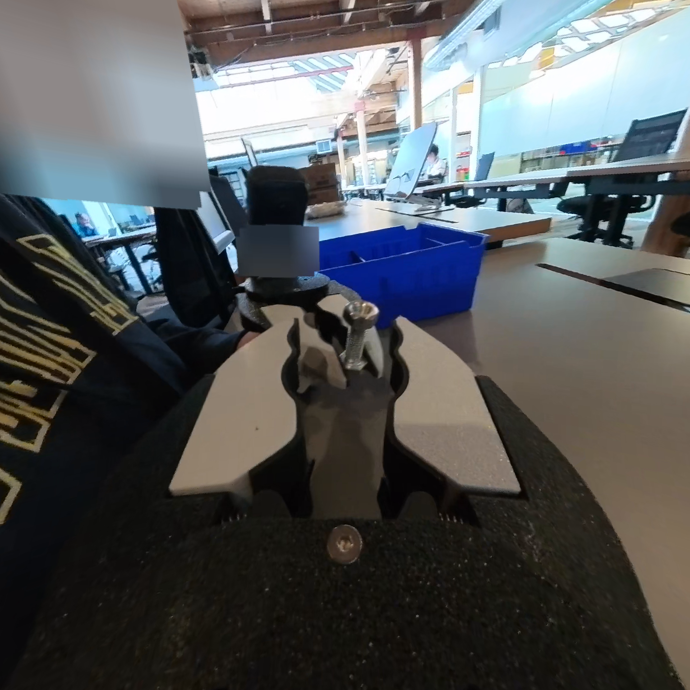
Q1. What's the extra depth of the blue divided bin at (403, 276) beyond the spot at (588, 609)?
1) 18.9 cm
2) 32.2 cm
A1. 2)

Q2. How far off is the spot at (223, 686) from whoever took this picture?
1) 3.6 cm
2) 2.1 cm
A2. 1)

Q3. Give me the depth of the spot at (628, 251).
1) 53.1 cm
2) 156.0 cm
3) 91.0 cm
A3. 1)

